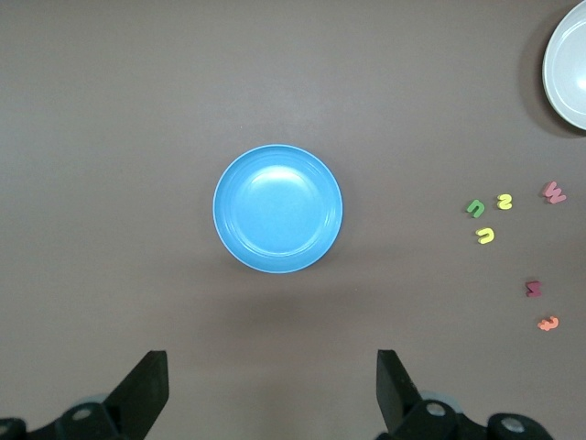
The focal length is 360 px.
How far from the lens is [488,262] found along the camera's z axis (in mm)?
580

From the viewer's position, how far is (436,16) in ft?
1.719

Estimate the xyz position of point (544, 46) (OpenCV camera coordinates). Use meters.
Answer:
(0.376, -0.269, 0.532)

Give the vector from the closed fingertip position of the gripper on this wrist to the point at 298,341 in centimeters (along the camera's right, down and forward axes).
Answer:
(1.4, 13.5, 43.0)

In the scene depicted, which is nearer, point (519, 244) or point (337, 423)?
point (519, 244)

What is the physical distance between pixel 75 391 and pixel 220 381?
0.249 meters

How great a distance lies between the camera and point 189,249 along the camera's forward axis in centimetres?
57.0

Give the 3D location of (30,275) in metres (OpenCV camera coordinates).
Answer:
(-0.432, 0.084, 0.573)

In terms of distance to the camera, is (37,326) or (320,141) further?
(37,326)

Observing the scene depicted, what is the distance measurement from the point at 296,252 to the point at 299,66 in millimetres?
284

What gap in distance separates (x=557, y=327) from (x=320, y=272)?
417 mm

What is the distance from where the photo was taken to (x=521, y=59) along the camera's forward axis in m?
0.535

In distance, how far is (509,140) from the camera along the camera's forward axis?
21.76 inches

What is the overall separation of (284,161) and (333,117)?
102 millimetres

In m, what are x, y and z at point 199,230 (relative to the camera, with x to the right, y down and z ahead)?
(-0.154, 0.010, 0.566)

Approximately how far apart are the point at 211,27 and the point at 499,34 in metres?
0.433

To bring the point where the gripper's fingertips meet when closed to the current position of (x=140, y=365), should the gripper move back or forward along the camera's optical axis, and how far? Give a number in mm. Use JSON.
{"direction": "back", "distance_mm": 29}

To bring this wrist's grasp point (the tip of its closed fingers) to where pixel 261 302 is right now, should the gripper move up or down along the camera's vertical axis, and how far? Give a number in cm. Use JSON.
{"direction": "down", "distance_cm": 6.6}

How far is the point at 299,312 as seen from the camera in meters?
0.587

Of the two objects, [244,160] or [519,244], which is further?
[519,244]

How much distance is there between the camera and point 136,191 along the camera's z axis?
556mm

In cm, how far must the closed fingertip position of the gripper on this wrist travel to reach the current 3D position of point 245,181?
41.2

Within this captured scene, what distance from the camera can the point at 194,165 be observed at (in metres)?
0.552

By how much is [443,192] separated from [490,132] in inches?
4.60

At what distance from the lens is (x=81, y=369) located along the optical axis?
23.52 inches
